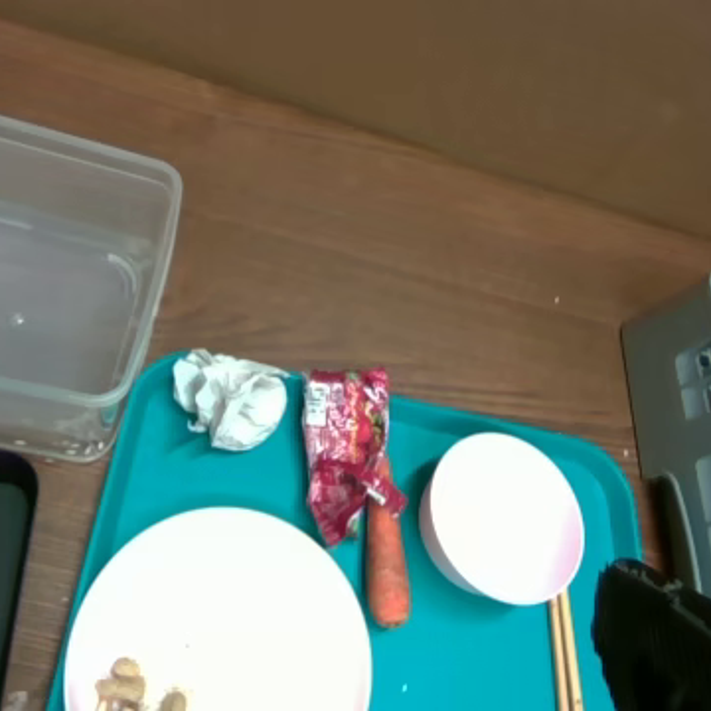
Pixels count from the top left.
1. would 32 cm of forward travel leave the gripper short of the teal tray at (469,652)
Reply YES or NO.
NO
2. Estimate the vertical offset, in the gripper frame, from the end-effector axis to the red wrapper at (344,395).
down: 16.3 cm
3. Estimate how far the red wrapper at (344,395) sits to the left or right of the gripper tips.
right: 3.9 cm
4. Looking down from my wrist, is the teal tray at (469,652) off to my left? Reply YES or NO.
NO
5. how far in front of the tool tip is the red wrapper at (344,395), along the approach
34.5 cm
